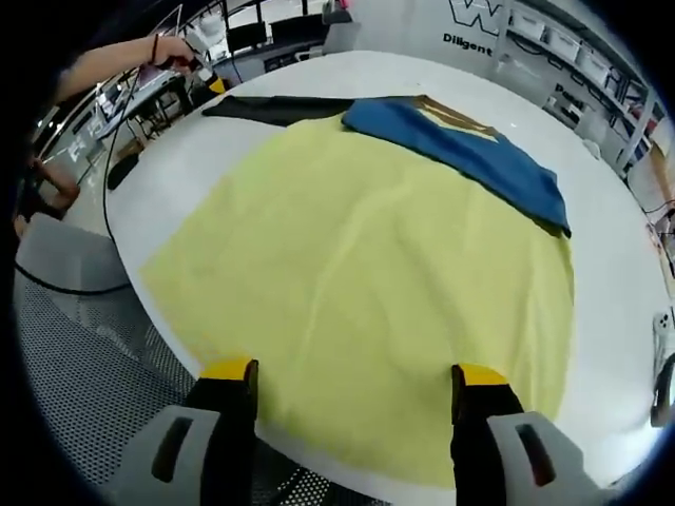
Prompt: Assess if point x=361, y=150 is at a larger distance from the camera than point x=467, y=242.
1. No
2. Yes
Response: 2

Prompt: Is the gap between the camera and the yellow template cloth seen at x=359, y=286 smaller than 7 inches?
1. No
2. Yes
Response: 2

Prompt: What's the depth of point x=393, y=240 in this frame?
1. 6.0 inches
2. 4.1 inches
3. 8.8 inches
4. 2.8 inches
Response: 1

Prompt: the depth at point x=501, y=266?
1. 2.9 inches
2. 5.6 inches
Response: 2

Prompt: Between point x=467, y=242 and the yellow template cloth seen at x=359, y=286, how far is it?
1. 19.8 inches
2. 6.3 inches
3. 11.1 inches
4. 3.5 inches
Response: 4

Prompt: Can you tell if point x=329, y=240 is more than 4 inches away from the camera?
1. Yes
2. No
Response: 1

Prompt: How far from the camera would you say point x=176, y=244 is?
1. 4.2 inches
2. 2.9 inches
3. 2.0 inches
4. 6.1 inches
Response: 4

